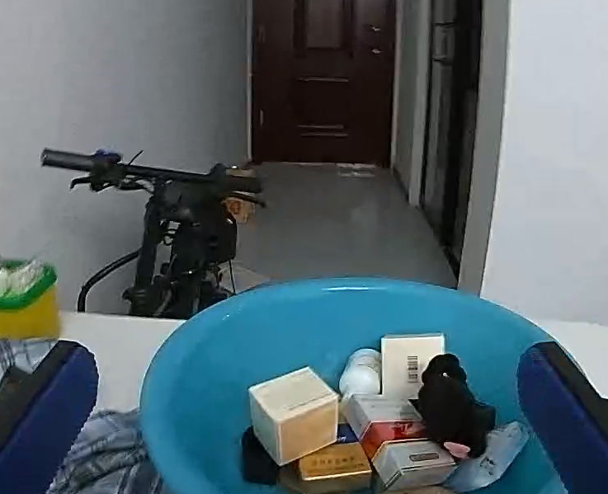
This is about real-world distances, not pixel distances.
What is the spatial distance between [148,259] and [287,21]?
136.06 inches

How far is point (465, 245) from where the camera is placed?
196.4 cm

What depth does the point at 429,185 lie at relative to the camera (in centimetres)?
319.7

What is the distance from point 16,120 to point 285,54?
3348 mm

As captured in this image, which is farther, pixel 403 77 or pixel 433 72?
pixel 403 77

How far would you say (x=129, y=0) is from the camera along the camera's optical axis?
1522 mm

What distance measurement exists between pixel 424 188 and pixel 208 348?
10.161 ft

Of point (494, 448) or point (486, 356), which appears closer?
point (494, 448)

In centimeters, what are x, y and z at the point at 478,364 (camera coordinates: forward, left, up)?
(46.9, -16.9, -11.7)

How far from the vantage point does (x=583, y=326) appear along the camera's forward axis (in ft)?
2.005

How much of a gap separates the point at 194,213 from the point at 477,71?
1.512m

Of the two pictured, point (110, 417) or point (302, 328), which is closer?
point (110, 417)

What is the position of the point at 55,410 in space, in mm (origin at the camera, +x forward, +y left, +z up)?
(89, 49, -34)

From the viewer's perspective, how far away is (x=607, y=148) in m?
1.511

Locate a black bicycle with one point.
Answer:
(176, 235)

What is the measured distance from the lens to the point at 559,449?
8.8 centimetres

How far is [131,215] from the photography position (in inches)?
69.64

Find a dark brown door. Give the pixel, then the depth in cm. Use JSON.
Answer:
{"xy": [323, 36], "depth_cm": 393.7}

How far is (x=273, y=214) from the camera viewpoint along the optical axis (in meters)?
3.184
